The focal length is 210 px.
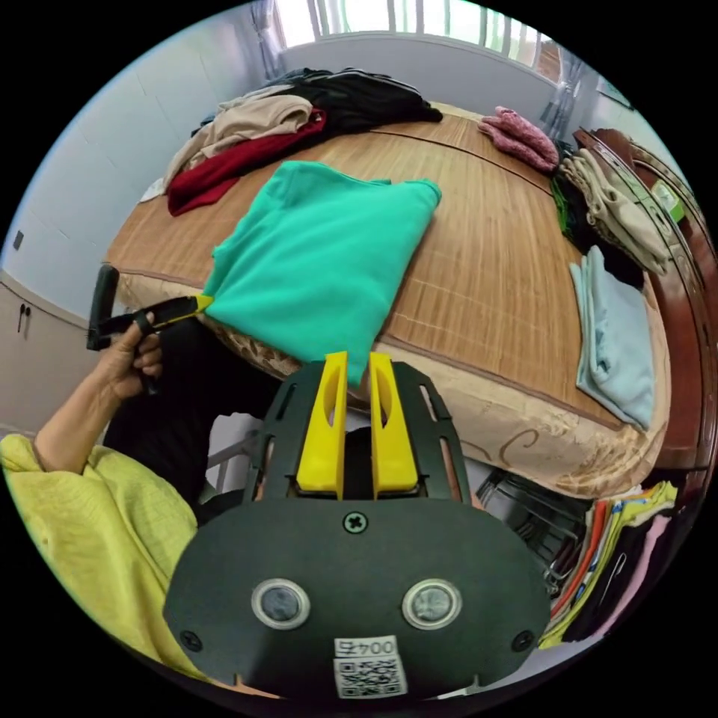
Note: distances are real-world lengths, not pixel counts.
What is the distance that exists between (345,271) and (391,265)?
6.8cm

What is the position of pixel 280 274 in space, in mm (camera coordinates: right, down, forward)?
(-116, -128, 275)

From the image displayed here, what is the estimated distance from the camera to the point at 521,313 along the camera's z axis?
317 mm

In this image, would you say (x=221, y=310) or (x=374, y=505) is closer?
(x=374, y=505)

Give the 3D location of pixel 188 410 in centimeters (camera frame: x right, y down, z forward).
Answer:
(-37.0, 10.6, 35.2)

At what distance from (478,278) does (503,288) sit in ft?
0.19

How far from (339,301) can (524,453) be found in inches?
17.21

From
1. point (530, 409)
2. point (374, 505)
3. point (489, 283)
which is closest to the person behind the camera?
point (374, 505)

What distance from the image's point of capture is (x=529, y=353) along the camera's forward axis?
0.30 m

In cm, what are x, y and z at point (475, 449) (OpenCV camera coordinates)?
(22.9, 17.3, 35.4)

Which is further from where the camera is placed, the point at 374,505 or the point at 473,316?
the point at 473,316

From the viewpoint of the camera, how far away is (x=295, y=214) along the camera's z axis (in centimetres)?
30.5

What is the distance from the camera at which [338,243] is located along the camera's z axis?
0.899 ft

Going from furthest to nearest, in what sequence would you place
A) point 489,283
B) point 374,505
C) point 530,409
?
point 489,283
point 530,409
point 374,505

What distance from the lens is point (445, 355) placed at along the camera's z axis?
30.4cm

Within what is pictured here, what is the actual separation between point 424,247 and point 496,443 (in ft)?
1.30

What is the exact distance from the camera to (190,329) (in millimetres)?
376

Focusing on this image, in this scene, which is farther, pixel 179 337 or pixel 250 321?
pixel 179 337

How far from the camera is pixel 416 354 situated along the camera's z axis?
0.31 metres

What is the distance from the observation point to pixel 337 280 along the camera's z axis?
27.1cm

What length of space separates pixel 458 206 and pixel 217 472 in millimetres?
1283

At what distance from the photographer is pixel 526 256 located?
1.145ft

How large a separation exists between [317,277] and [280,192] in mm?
248
